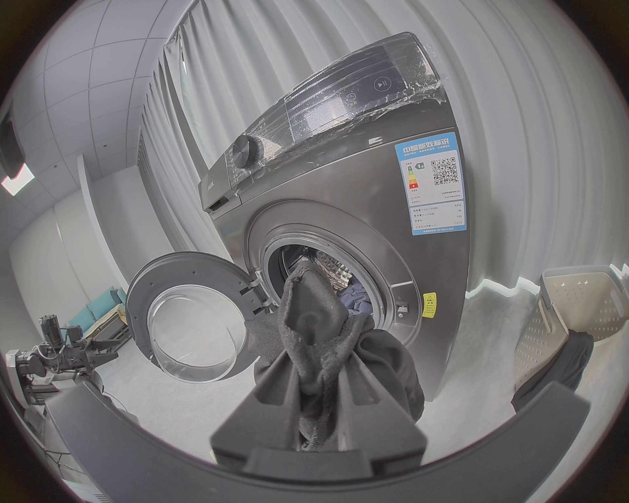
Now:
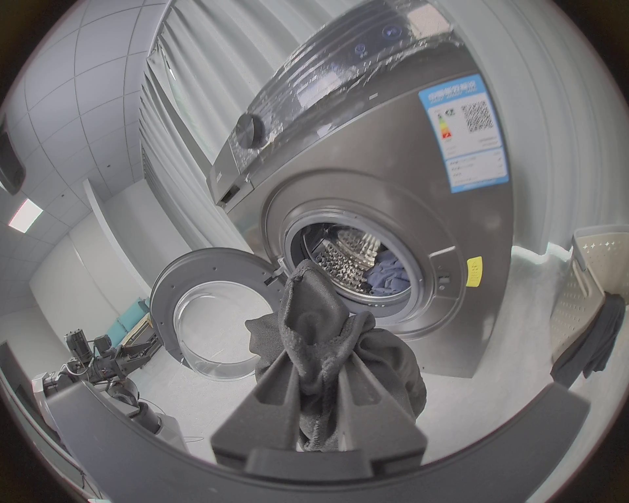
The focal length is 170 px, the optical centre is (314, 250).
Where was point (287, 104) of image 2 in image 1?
[281, 135]
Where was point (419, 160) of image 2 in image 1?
[387, 204]
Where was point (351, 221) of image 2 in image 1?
[324, 248]
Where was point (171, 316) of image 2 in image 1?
[146, 313]
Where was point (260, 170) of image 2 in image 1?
[249, 188]
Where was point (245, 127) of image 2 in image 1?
[241, 148]
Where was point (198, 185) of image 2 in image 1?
[189, 183]
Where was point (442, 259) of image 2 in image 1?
[402, 290]
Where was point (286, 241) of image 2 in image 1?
[265, 256]
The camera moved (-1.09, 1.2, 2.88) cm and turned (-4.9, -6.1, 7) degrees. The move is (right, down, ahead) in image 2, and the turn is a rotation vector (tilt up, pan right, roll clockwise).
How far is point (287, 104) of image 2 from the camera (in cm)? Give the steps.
In image 1: (281, 135)
Lens distortion: too large to triangulate
Depth by eye ≈ 17.6 cm
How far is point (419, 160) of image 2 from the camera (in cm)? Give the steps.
In image 1: (387, 204)
Lens distortion: too large to triangulate
Depth by eye ≈ 15.0 cm
